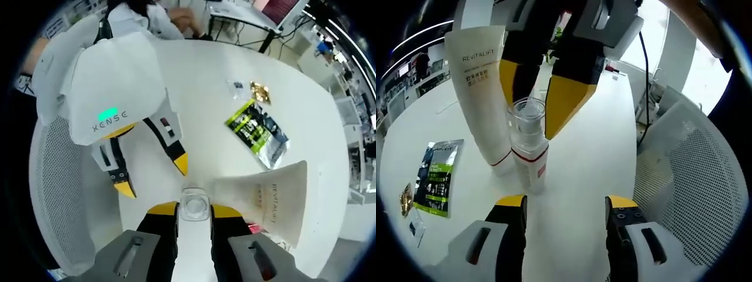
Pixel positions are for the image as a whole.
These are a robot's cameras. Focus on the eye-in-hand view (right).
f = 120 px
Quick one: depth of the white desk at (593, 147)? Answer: ~239mm
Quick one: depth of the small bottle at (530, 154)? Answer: ~94mm
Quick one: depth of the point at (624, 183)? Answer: ~186mm
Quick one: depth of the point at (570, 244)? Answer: ~111mm
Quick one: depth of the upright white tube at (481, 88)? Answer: ~81mm
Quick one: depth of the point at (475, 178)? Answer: ~147mm
